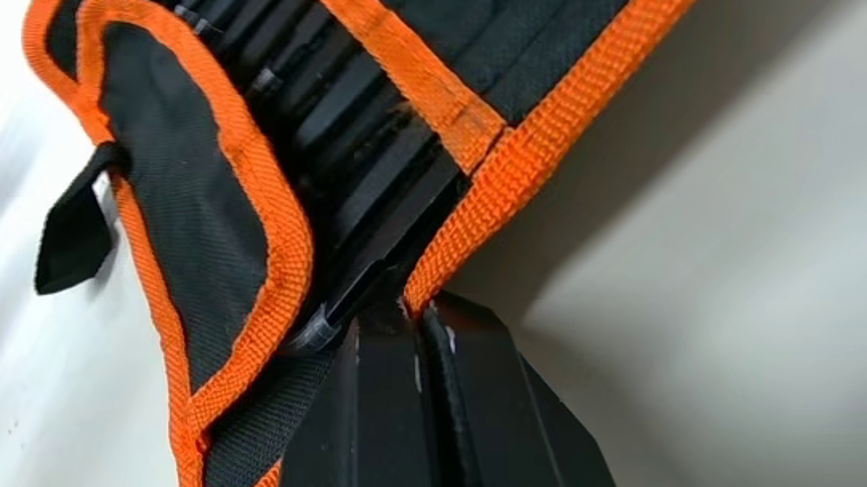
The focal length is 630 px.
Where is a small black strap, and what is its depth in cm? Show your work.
Position in the image: (74, 250)
Edge pixels: (66, 288), (97, 146)
Span in pixels = √((97 − 66)² + (288 − 146)²) = 145 px
Actual span ≈ 4.6 cm
Distance = focal length × actual span ÷ span in pixels = 630 × 4.6 ÷ 145 = 20.0 cm
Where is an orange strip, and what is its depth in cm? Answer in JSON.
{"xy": [523, 160], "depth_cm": 8.6}
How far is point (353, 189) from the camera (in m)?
0.113
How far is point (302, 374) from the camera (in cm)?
11.0
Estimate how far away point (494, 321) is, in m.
0.084
